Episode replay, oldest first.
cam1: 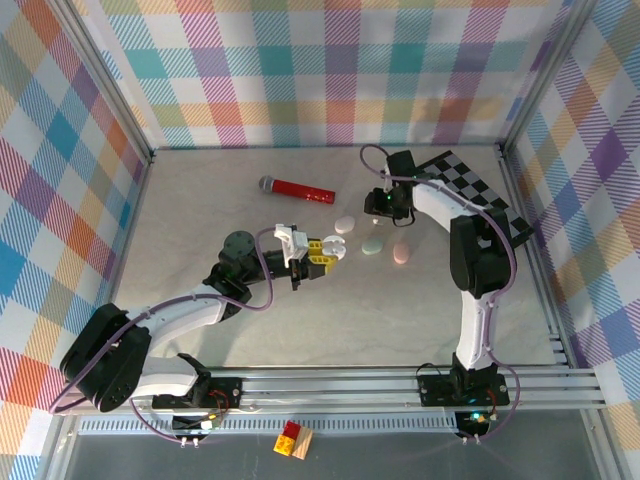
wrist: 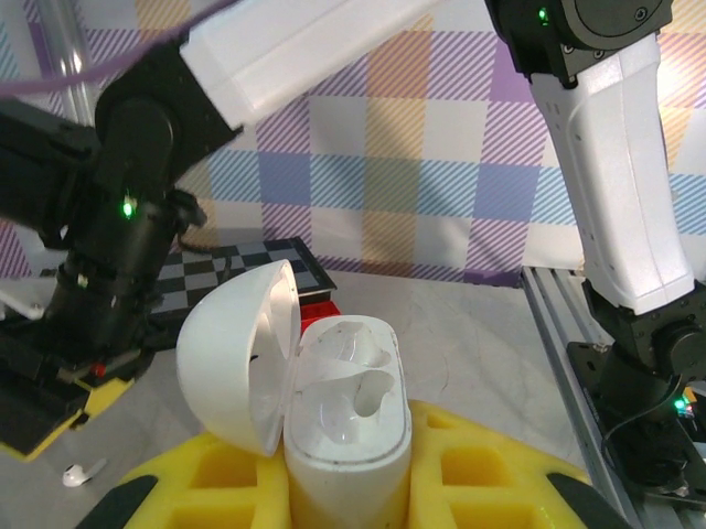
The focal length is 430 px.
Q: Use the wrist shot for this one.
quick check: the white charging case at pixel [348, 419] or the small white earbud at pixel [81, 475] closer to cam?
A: white charging case
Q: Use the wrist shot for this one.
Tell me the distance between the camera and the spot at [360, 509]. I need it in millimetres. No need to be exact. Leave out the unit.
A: 61
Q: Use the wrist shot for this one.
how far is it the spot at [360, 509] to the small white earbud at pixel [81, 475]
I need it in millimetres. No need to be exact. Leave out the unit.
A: 377
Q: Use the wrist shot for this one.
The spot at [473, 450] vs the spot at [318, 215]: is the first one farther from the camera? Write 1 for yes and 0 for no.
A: 0
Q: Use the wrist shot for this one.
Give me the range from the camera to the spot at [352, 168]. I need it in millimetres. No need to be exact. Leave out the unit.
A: 687
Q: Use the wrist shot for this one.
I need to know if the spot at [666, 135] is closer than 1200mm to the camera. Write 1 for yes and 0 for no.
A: 1
